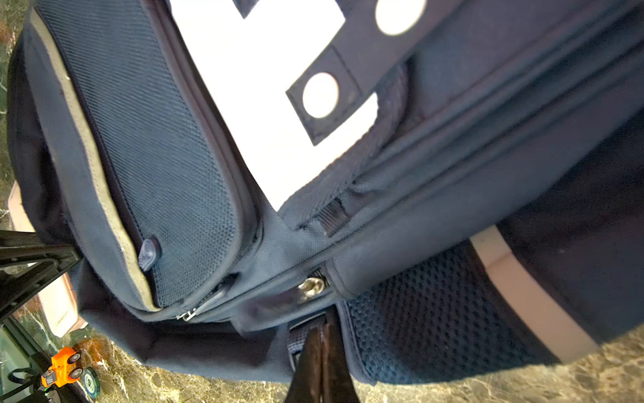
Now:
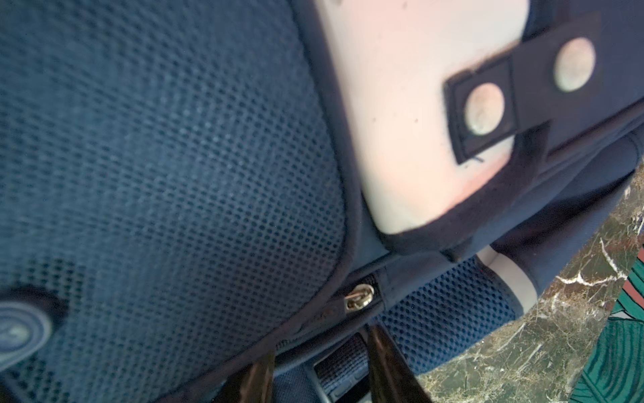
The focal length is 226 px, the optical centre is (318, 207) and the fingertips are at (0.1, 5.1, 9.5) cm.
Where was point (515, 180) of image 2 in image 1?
[367, 148]
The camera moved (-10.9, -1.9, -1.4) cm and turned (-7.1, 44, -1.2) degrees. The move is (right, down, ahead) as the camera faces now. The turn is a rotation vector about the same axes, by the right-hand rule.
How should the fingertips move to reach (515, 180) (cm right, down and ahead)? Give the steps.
Match in image 1: (367, 148)
Lens distortion: small
With the camera's turn undone = (367, 148) rotated by (7.1, -44, 1.2) degrees = (178, 103)
Disparity in x = 178 − 515 = -337 px
Pixels from centre = 178 − 318 = -140 px
Depth = (focal length × move right − pixels from centre × move ahead) / disparity = (226 × (-10.9) − (-140) × (-1.4)) / (-337) = (-2463.4 − 196) / (-337) = -2659.4 / (-337) = 7.9 cm
Right of the camera = (x − centre x) × depth / focal length = (515 − 318) × 7.9 / 226 = 6.9 cm
Down from the camera = (y − centre y) × depth / focal length = (180 − 207) × 7.9 / 226 = -0.9 cm
From the fingertips = (right, down, depth) − fingertips = (6.9, -0.9, 7.9) − (0.1, 5.1, 9.5) = (6.8, -6.0, -1.6) cm
Is that point where the fingertips would close? no
